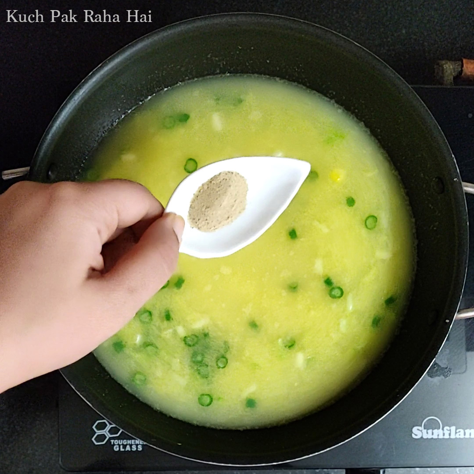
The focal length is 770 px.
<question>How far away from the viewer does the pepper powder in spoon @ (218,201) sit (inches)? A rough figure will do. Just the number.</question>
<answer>18</answer>
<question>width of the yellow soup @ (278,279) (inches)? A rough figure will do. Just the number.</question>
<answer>9</answer>
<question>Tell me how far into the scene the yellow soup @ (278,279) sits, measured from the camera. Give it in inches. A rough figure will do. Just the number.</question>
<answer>19</answer>
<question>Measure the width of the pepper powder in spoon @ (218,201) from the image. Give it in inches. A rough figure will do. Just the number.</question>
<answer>1</answer>
